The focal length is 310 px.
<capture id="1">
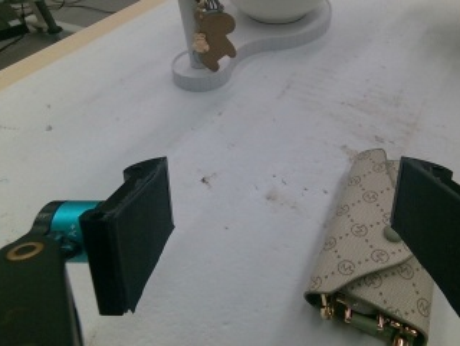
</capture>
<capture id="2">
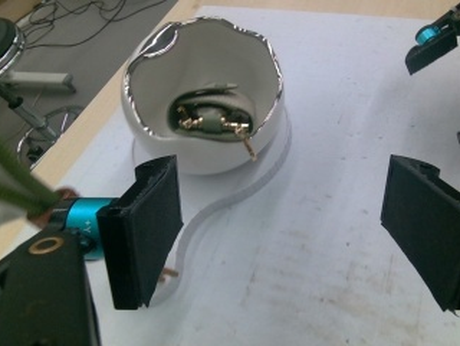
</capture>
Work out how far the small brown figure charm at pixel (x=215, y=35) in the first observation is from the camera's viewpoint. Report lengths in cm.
27 centimetres
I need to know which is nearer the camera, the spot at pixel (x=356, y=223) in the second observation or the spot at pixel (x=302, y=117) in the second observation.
the spot at pixel (x=356, y=223) in the second observation
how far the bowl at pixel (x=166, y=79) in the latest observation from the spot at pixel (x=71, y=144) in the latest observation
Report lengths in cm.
19 centimetres
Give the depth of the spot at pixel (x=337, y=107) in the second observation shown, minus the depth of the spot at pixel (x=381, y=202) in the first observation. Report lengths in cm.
15 centimetres
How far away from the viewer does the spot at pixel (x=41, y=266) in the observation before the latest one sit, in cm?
6 centimetres
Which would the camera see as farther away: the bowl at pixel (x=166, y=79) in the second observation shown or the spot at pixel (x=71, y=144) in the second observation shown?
the spot at pixel (x=71, y=144) in the second observation shown
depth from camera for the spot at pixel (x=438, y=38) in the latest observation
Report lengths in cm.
24 centimetres
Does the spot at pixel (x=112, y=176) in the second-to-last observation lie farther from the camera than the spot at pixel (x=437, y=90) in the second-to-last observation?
no
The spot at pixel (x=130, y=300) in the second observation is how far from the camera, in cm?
8 centimetres
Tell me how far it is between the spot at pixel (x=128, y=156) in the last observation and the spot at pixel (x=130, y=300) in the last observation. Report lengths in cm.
29 centimetres
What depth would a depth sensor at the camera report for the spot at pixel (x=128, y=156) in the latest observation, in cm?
35 centimetres
